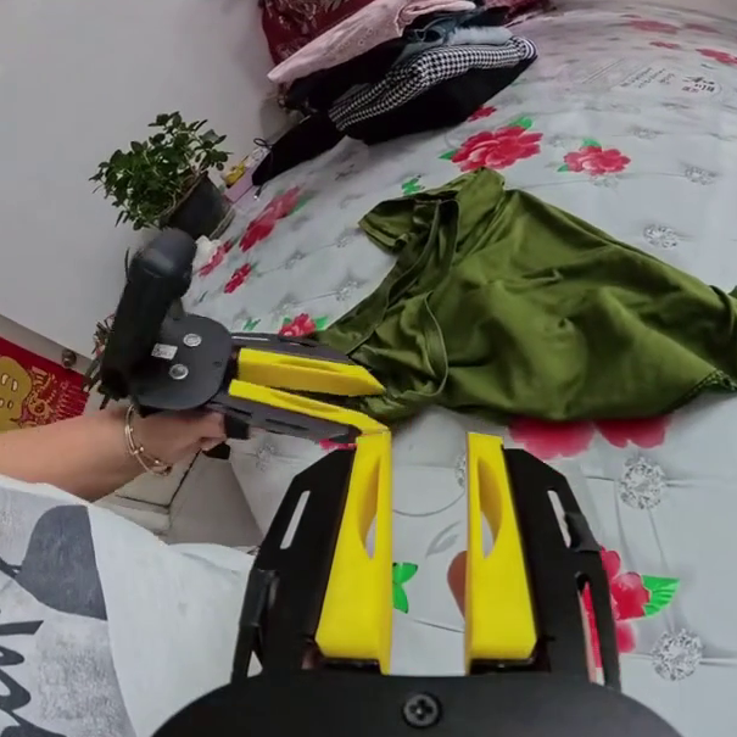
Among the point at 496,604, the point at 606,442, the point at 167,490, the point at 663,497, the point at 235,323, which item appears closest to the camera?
the point at 496,604

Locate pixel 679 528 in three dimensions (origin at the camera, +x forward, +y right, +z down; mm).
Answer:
(142, 195, 89)

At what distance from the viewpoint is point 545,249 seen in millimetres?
304

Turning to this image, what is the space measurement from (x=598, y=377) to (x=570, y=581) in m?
0.204

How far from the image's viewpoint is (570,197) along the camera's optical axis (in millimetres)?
330

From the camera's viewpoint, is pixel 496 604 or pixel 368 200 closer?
pixel 496 604

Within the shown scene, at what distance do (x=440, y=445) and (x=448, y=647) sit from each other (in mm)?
158

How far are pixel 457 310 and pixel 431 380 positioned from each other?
70 mm

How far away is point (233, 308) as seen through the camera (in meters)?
0.658

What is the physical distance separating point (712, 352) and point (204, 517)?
2406 millimetres

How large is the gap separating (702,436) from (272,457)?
1.337ft

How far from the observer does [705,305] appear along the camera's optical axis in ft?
0.583

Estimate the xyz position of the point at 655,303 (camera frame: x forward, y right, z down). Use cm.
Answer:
(21.2, 22.0, -6.4)

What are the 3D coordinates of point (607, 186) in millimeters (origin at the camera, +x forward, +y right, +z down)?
(310, 257, -223)

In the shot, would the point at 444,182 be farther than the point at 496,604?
Yes

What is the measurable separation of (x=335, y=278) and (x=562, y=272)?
0.306 meters

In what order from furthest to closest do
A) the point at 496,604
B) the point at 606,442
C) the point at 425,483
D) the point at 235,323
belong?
the point at 235,323 → the point at 425,483 → the point at 606,442 → the point at 496,604

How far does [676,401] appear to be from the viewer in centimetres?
17.4

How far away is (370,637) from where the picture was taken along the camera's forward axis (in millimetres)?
51

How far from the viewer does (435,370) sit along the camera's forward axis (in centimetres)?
28.6

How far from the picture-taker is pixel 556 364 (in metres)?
0.236

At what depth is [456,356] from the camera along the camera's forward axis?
0.934 feet

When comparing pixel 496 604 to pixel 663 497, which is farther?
pixel 663 497
